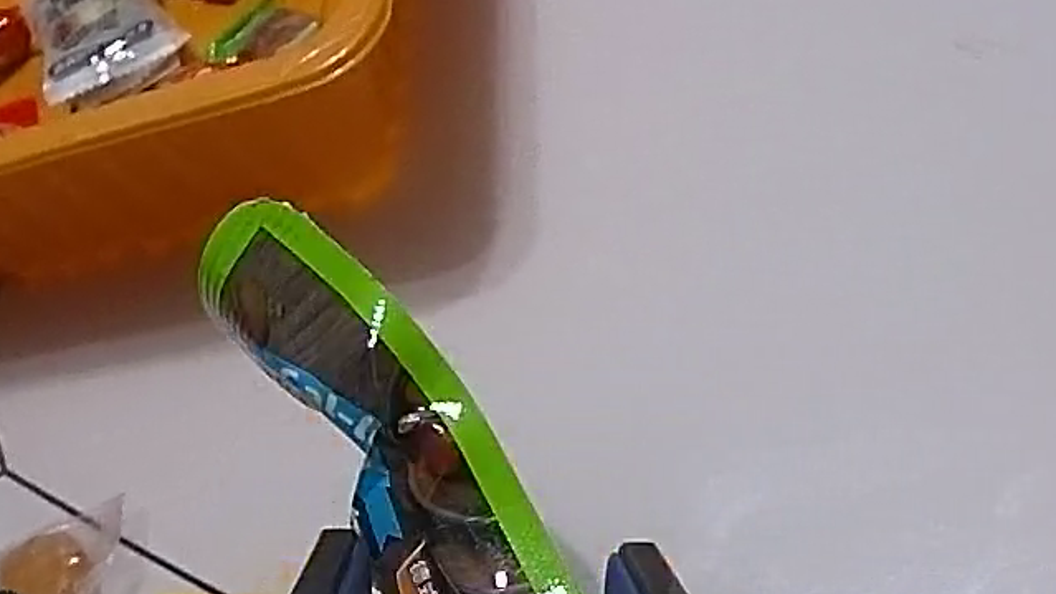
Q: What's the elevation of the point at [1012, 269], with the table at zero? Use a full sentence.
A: The point at [1012, 269] is 0.0 inches above the table.
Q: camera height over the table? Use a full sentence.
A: The camera is 8.3 inches above the table.
